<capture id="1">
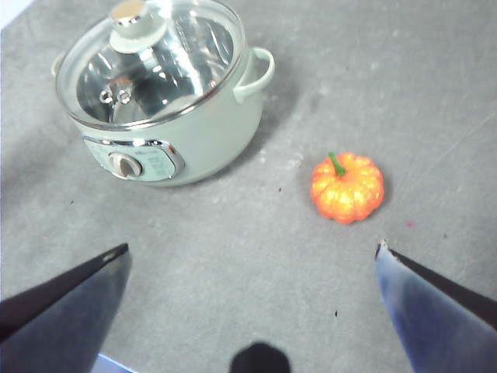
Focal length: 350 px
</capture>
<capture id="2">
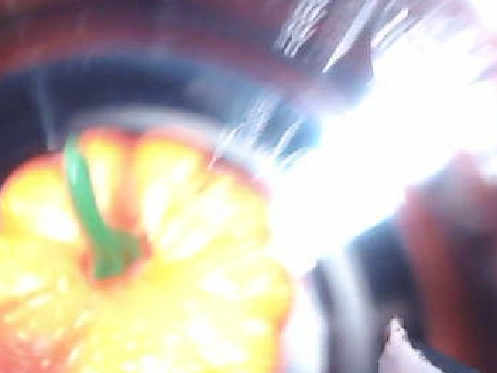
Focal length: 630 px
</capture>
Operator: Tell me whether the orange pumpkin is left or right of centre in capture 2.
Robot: left
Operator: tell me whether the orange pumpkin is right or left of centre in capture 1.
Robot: right
